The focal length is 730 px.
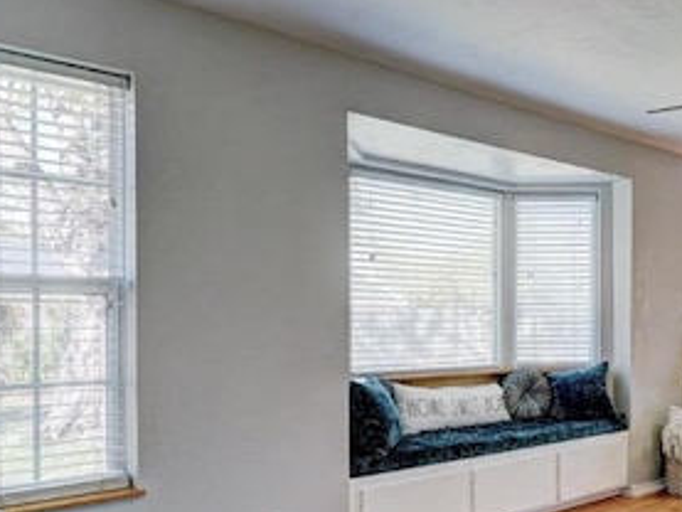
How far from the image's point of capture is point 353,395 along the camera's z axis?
3.70 m

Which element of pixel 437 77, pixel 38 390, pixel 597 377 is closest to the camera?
pixel 38 390

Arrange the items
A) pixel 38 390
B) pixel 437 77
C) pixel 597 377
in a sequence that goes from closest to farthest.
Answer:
pixel 38 390 < pixel 437 77 < pixel 597 377

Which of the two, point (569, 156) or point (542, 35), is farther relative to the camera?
point (569, 156)

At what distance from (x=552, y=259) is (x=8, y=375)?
3.30 metres

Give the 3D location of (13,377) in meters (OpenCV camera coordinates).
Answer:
(-1.08, 0.43, 2.82)

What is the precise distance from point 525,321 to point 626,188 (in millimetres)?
1121

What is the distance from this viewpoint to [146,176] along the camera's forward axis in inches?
118

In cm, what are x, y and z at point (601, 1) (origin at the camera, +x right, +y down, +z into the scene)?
(99, -97, 271)

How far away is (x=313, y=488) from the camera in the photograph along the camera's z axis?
10.7ft

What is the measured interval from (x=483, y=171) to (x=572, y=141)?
0.60 meters

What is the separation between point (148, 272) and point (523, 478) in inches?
90.9

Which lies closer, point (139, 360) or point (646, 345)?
point (139, 360)

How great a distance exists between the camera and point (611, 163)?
4.48 metres

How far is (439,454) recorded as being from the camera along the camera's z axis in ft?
12.0

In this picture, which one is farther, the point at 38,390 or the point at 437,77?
the point at 437,77

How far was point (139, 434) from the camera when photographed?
292 centimetres

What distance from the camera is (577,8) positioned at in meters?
2.79

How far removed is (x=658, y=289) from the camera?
467 centimetres

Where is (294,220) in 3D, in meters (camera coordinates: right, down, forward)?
(-0.17, -0.14, 3.31)

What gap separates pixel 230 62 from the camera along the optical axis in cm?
322

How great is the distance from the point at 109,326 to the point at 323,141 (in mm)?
1173

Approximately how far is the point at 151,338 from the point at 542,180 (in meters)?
2.85
